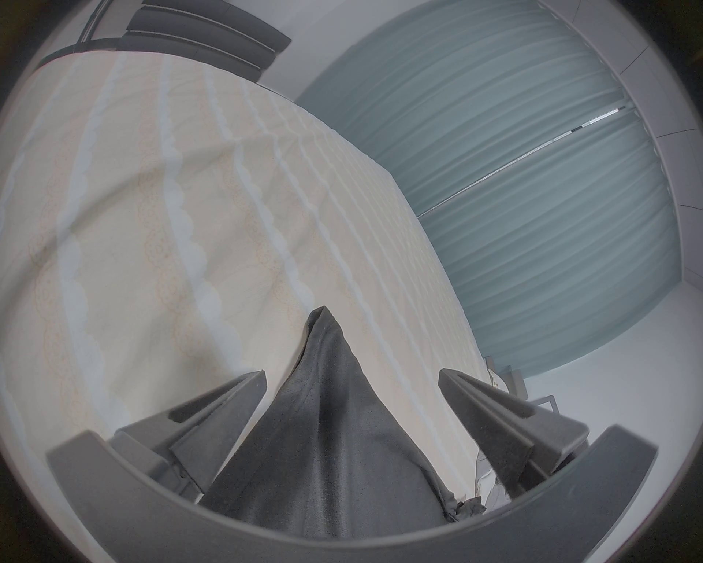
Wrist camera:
the spot at pixel (x=209, y=322) z distance from camera:
9.6 centimetres
the spot at pixel (x=324, y=234) vs the spot at pixel (x=405, y=206) nearer:
The spot at pixel (x=324, y=234)
the spot at pixel (x=333, y=111) depth value:
131.2 centimetres
depth of the spot at pixel (x=364, y=142):
129.3 centimetres
